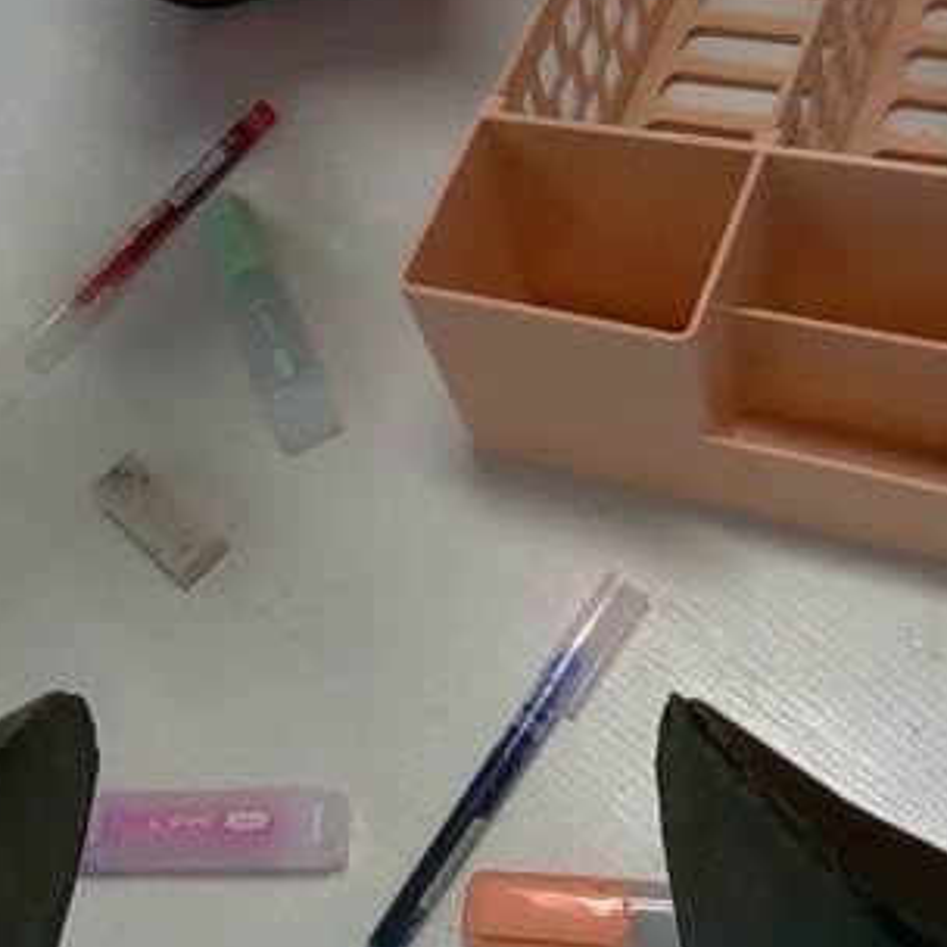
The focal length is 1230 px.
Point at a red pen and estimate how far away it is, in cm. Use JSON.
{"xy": [60, 331], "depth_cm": 48.0}
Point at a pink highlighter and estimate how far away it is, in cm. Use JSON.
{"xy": [144, 830], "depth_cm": 36.6}
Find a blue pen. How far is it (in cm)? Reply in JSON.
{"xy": [615, 612], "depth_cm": 36.6}
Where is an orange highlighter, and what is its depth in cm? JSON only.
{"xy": [580, 923], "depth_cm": 31.8}
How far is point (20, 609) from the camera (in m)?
0.429
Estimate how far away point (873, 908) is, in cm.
8.5
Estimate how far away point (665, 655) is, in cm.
35.9
